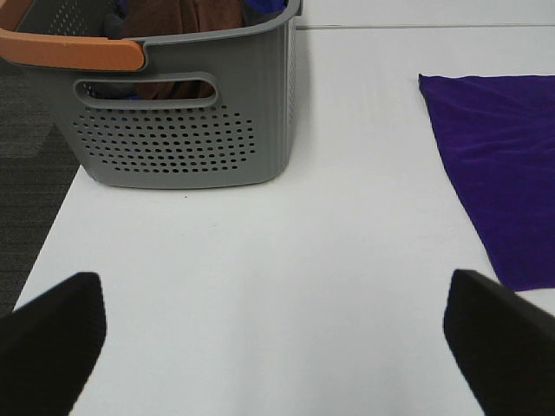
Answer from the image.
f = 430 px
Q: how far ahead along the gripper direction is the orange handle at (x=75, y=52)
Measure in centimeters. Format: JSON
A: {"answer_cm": 25.0}
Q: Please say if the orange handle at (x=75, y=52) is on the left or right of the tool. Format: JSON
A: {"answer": "left"}
